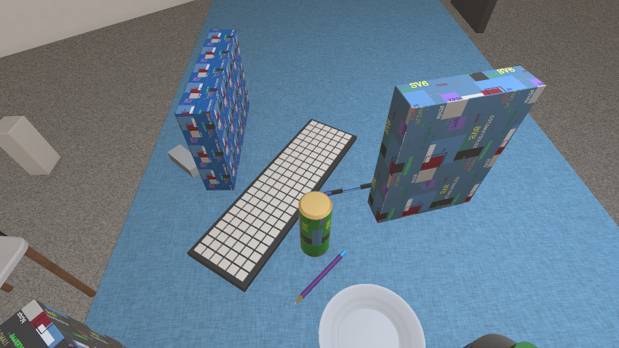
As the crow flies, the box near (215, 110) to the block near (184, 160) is 20.7 cm.
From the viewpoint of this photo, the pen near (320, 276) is 53.1 cm away.
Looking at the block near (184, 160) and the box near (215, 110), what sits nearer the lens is the box.
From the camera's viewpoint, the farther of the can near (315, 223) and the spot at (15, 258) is the spot at (15, 258).
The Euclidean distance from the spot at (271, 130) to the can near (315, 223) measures 38.1 cm.
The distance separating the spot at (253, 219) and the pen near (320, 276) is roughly 16.7 cm.
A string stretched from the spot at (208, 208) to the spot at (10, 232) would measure 162.5 cm.
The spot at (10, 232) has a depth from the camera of 157.1 cm.
